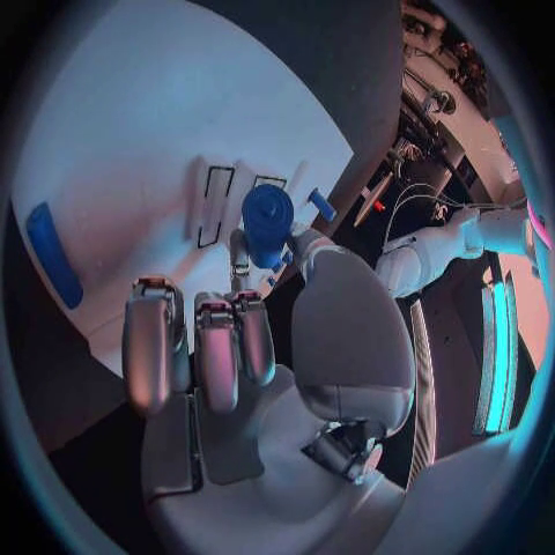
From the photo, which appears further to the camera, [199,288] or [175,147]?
[199,288]

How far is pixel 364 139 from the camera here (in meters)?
0.233

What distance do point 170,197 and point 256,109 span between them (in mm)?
71

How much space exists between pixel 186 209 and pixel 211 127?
0.048 meters

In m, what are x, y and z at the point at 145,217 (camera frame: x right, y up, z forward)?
(-0.079, 0.029, 0.074)

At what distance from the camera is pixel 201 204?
9.1 centimetres

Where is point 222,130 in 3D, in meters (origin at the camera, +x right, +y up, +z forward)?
(-0.031, 0.071, 0.076)

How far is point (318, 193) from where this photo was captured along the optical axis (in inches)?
8.17

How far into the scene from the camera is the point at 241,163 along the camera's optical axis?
0.103 metres

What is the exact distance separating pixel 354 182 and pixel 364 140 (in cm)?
14.3

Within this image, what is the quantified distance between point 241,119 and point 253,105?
11mm

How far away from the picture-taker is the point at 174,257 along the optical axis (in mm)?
113

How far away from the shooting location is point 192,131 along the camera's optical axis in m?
0.064

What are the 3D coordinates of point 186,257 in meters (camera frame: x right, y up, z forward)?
(-0.077, 0.014, 0.125)

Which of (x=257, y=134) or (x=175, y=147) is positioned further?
(x=257, y=134)

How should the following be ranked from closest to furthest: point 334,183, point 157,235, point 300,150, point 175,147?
point 175,147 < point 157,235 < point 300,150 < point 334,183

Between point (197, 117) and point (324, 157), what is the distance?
17.0 cm

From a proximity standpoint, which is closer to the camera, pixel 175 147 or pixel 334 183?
pixel 175 147

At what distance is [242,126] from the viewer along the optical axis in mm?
83

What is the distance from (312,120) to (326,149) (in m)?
0.060

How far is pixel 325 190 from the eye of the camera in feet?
0.828

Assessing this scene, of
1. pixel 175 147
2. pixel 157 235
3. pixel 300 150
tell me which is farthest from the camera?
pixel 300 150

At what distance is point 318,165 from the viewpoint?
0.181 meters
